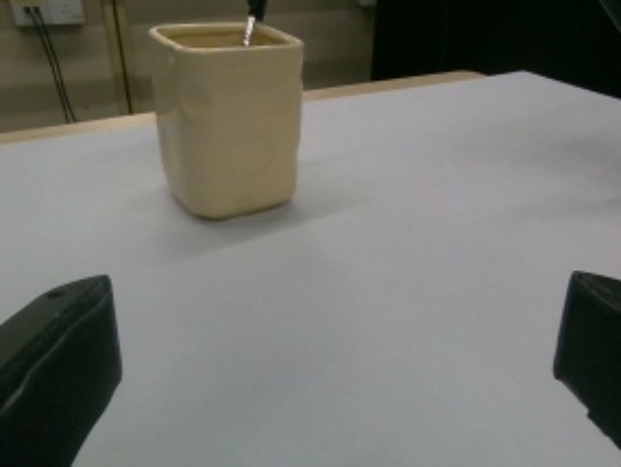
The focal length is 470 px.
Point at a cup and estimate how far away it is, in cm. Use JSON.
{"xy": [227, 84], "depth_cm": 26.6}
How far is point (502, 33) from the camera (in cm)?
129.3
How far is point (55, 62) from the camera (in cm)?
129.9
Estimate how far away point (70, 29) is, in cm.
128.4
